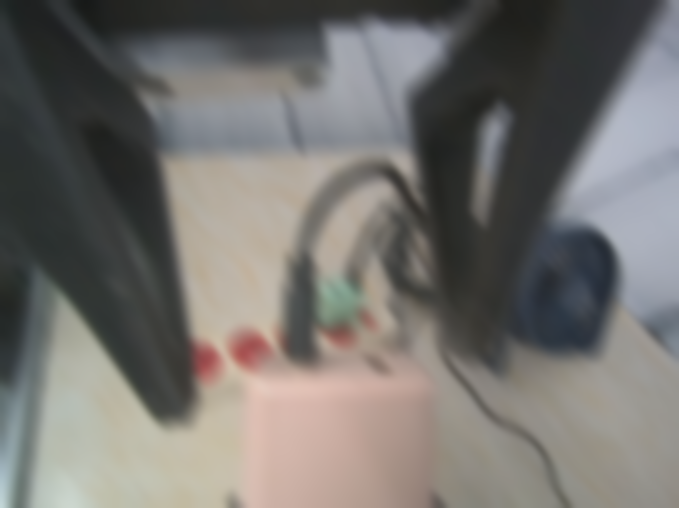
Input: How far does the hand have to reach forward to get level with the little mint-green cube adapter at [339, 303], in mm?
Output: roughly 233 millimeters
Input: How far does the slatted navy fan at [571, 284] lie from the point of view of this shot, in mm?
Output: roughly 349 millimeters
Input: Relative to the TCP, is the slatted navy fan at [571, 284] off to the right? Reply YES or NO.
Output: YES
